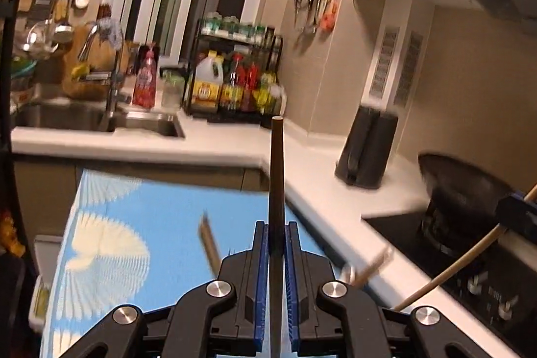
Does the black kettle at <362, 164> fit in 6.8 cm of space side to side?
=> No
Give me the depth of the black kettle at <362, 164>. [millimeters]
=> 862 mm
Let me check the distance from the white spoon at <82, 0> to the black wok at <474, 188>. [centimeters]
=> 161.3 cm
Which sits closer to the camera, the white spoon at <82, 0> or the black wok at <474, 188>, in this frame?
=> The black wok
